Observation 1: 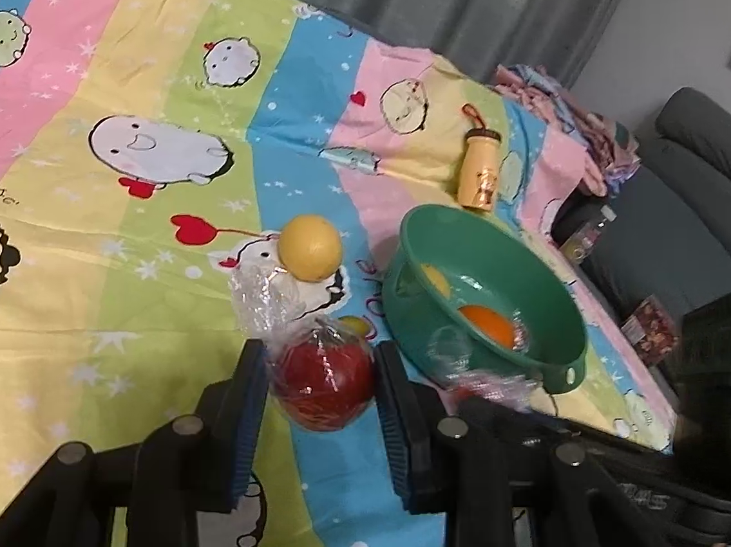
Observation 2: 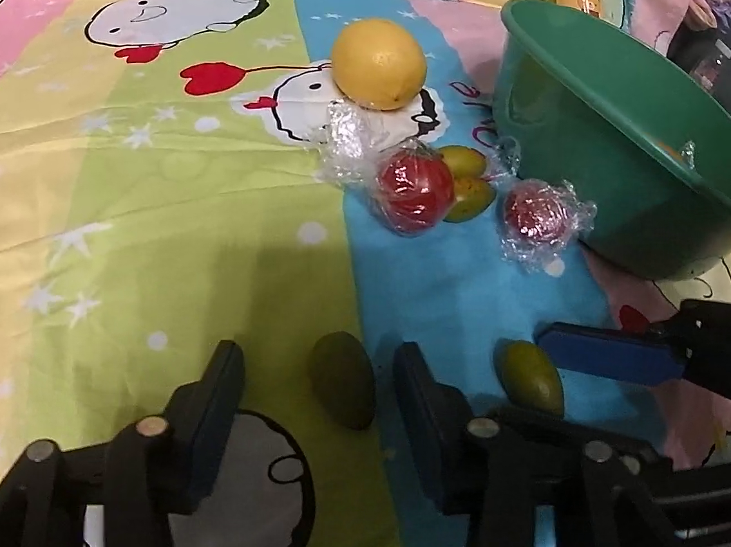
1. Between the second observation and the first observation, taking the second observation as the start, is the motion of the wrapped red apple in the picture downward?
Yes
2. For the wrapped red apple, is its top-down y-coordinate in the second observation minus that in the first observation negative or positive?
Negative
